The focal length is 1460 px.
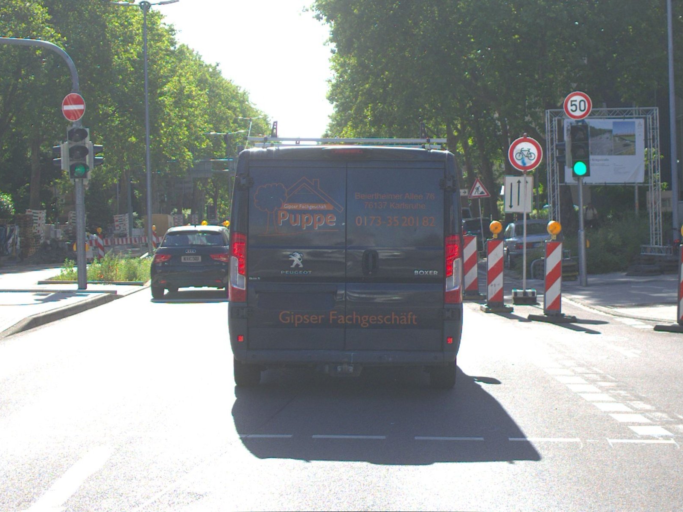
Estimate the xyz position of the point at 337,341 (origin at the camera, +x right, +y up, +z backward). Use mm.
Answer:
(-37, -702, -12159)

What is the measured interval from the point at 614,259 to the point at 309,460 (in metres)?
27.4

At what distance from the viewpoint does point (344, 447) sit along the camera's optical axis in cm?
1000

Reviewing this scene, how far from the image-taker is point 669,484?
8.72 metres

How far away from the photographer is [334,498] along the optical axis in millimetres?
8268

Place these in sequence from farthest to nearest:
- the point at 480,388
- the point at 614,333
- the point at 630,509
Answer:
the point at 614,333 → the point at 480,388 → the point at 630,509

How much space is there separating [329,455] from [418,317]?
2574 mm

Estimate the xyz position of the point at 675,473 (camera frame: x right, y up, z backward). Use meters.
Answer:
(2.09, -1.36, -9.15)

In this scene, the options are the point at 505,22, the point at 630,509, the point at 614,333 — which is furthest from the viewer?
the point at 505,22

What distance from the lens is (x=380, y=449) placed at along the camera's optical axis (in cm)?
998

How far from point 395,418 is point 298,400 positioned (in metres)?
1.22

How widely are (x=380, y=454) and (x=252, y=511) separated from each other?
1.94m

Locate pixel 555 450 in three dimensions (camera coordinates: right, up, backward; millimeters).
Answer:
(1456, -1315, -9958)

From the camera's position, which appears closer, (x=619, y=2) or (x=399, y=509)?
(x=399, y=509)

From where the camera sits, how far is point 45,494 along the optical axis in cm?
832

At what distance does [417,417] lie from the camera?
11735 millimetres

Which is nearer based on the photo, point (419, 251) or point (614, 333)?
point (419, 251)

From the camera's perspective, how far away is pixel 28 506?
316 inches

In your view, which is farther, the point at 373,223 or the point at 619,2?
the point at 619,2

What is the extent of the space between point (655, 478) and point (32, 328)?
13.2 m

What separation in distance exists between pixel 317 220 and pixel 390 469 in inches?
133

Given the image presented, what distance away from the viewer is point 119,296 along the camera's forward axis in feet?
90.0

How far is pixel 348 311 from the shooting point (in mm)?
12113
